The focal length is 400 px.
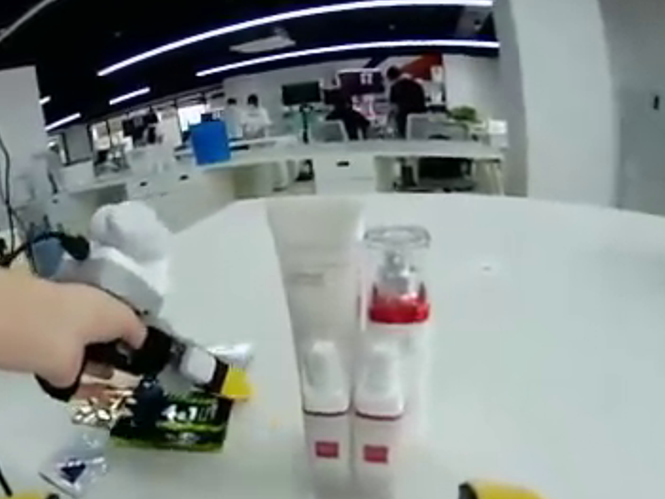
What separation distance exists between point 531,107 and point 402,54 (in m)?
3.587

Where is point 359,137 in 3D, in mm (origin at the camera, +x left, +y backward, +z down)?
(-320, -4277, -1234)

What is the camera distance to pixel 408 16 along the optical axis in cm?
492.3

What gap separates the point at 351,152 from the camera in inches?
95.29

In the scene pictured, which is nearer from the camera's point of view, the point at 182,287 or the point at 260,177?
the point at 182,287

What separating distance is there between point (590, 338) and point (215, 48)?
5930 millimetres

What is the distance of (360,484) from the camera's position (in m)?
0.223

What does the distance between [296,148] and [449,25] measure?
12.553 feet

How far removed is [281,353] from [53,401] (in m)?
0.265

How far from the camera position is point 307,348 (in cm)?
21.0

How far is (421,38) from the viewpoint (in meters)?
5.170

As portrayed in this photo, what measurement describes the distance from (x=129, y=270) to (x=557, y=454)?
1.146 feet

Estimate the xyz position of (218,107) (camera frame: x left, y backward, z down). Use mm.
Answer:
(1610, -5586, -2199)

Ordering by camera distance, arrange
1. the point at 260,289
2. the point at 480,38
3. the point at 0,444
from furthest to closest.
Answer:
the point at 480,38, the point at 260,289, the point at 0,444

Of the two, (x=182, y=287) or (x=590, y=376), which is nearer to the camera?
(x=590, y=376)

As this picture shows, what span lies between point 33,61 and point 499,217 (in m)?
5.415

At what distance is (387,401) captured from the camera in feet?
0.660

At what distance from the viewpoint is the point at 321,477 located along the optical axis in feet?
0.743

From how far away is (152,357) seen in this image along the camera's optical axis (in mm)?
256

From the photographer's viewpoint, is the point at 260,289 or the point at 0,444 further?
the point at 260,289

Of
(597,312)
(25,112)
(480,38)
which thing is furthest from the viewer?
(480,38)

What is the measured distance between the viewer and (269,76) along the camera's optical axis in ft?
18.239

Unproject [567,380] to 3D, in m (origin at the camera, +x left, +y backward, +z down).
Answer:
(-0.239, -0.329, 0.114)
